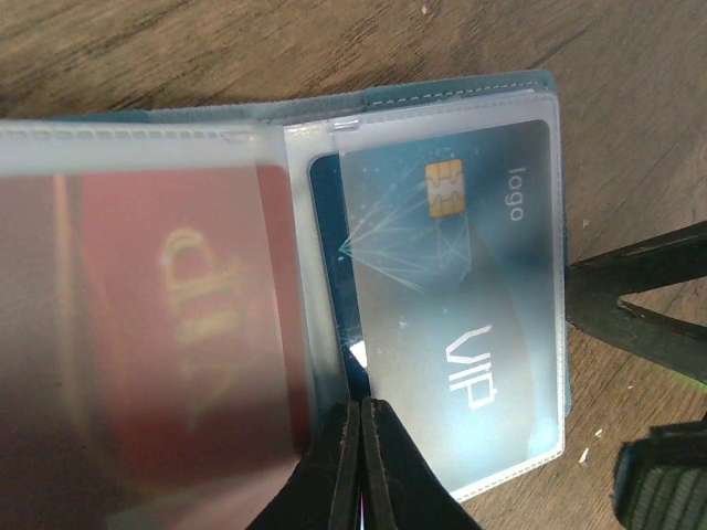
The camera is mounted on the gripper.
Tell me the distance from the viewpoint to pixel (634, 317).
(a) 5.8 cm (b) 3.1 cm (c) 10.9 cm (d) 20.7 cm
(c) 10.9 cm
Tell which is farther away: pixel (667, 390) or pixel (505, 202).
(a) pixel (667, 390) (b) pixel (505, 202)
(a) pixel (667, 390)
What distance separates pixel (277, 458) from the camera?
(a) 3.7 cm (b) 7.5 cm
(b) 7.5 cm
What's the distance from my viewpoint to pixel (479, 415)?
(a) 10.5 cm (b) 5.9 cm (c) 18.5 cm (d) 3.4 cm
(a) 10.5 cm
